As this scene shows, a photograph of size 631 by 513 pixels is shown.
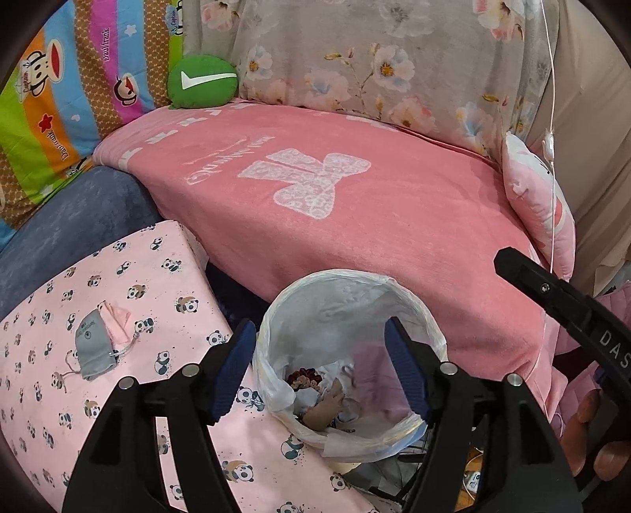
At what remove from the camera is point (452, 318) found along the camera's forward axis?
1.081 feet

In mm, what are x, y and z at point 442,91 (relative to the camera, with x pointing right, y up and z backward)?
(409, 564, -601)

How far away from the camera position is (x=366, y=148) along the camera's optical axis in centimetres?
61.4

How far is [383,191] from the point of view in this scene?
47.3 centimetres

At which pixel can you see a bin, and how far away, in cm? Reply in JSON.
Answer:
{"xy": [339, 355], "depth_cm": 43.4}

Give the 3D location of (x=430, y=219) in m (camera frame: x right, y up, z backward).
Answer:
(0.209, 0.076, -0.430)

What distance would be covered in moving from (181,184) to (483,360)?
0.690 m

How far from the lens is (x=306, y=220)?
38.4 centimetres

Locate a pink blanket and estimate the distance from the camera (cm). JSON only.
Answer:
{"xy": [355, 205], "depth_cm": 42.8}

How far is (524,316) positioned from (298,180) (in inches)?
19.51

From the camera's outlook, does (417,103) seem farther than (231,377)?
Yes

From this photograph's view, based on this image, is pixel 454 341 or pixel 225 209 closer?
pixel 454 341

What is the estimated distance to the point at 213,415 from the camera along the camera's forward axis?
0.211 ft

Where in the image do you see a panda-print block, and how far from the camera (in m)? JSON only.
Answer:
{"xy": [118, 300], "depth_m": 0.280}

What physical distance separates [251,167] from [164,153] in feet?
0.986

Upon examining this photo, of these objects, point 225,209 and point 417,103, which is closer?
point 225,209

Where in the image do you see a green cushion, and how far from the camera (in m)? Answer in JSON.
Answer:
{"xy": [203, 81], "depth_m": 0.790}

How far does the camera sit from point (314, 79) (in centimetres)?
77.2

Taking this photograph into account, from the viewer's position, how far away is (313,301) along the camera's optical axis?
37.4 cm

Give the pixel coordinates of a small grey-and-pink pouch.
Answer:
[99, 343]

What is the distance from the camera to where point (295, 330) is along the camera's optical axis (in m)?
0.397

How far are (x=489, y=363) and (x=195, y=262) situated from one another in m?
0.542
